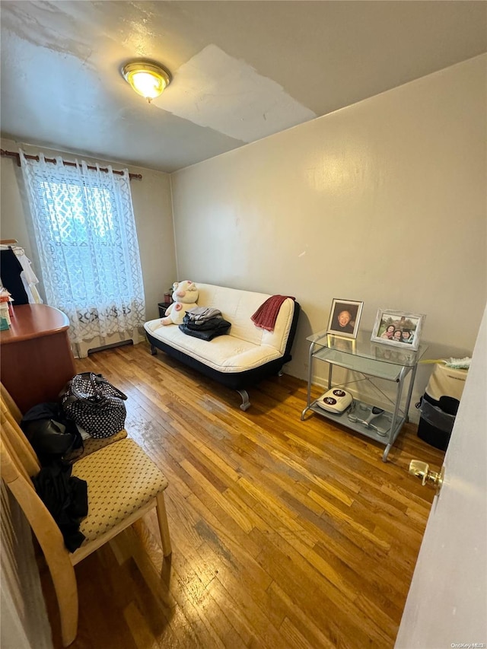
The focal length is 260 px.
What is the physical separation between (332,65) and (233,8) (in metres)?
0.69

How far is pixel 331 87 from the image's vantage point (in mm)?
1739

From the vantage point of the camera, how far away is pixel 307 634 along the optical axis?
0.97 metres

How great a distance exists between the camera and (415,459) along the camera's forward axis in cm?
175

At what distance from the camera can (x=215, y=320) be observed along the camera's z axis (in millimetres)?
2898

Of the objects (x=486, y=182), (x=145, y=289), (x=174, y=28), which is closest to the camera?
(x=174, y=28)

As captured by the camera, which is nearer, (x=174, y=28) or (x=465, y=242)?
(x=174, y=28)

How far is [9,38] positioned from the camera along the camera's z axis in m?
1.31

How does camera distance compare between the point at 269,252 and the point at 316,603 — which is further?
the point at 269,252

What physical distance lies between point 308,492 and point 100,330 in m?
3.20

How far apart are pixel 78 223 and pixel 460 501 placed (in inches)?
151

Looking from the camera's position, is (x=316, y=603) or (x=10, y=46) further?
(x=10, y=46)

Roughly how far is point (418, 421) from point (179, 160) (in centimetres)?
377

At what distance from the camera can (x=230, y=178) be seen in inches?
117

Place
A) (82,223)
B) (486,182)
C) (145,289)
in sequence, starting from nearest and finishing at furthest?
(486,182) → (82,223) → (145,289)

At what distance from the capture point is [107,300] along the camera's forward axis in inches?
136

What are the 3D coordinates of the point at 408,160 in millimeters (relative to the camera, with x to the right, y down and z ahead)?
(1158, -1150, 1799)

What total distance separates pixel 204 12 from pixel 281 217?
1.57 m

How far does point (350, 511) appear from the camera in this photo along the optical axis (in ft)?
4.62

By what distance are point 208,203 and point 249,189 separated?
2.37 ft

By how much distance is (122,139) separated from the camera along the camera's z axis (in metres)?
2.58

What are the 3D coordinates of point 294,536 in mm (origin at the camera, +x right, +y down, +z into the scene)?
(260, 1070, 1295)

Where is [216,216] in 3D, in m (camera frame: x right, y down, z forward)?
(-0.34, -1.37, 3.25)
